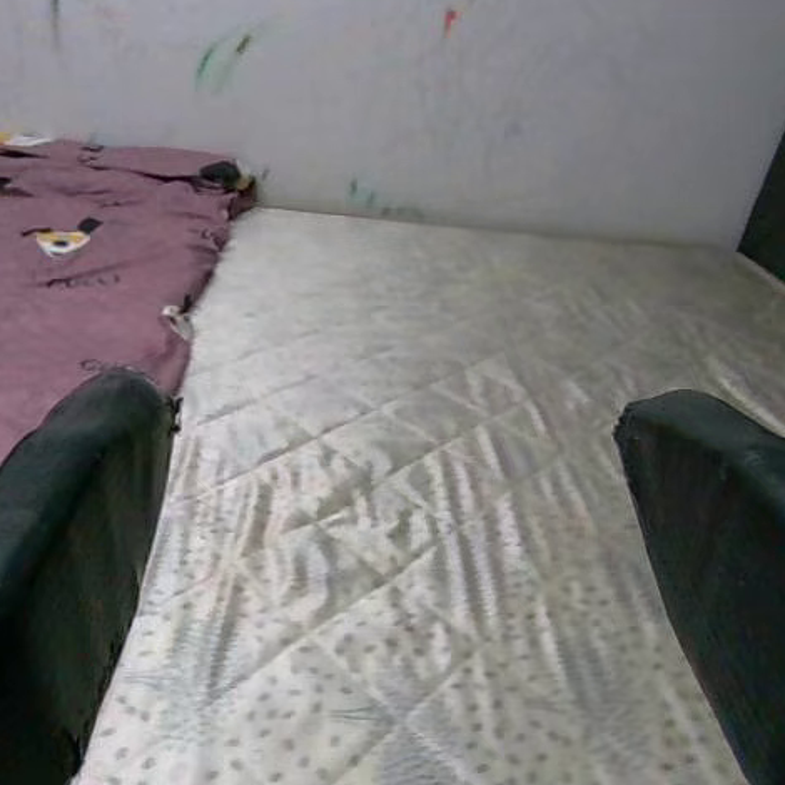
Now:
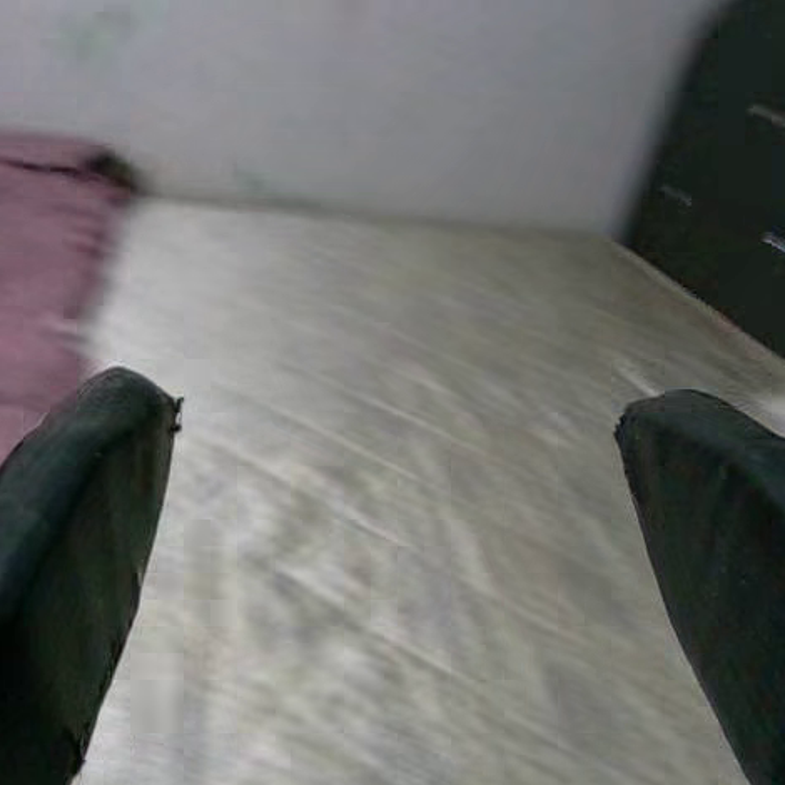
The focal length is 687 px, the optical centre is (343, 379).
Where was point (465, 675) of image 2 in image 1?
[480, 637]
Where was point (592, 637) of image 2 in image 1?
[622, 621]
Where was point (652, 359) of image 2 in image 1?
[756, 370]
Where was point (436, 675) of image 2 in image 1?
[452, 633]
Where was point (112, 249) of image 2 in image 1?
[221, 249]
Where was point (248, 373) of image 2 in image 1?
[326, 359]
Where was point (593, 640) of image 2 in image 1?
[623, 624]
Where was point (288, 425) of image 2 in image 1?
[354, 406]
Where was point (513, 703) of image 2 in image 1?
[524, 668]
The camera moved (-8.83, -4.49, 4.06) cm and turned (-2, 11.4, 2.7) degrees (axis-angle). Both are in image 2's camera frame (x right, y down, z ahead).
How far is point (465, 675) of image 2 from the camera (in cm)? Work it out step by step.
Same point in image 1: (480, 637)
Lens distortion: small
Corrected for the turn = (480, 637) rotated by (2, -11.4, -2.7) degrees = (352, 602)
Shift in x = 352 − 465 = -113 px
Pixels from centre = 352 − 343 = 9 px
Depth = (focal length × move right − pixels from centre × move ahead) ÷ shift = (687 × (-8.83) − 9 × 4.06) ÷ (-113) = (-6066.21 − 36.54) ÷ (-113) = -6102.75 ÷ (-113) = 54.0 cm
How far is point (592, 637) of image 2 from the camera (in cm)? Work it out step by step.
Same point in image 1: (622, 621)
Lens distortion: small
Corrected for the turn = (622, 621) rotated by (2, -11.4, -2.7) degrees = (480, 572)
Shift in x = 480 − 592 = -112 px
Pixels from centre = 480 − 343 = 137 px
Depth = (focal length × move right − pixels from centre × move ahead) ÷ shift = (687 × (-8.83) − 137 × 4.06) ÷ (-112) = (-6066.21 − 556.22) ÷ (-112) = -6622.43 ÷ (-112) = 59.1 cm
